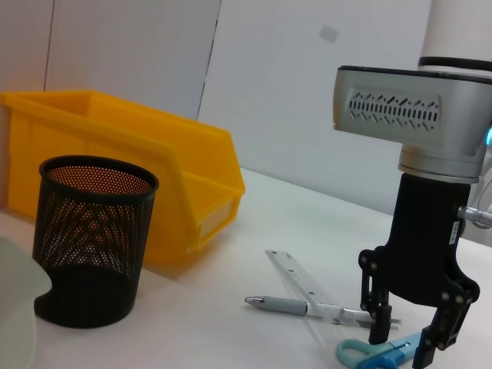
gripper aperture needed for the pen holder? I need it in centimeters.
Approximately 7.5 cm
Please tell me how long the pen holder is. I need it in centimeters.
Approximately 12.9 cm
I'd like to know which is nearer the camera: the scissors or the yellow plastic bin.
The scissors
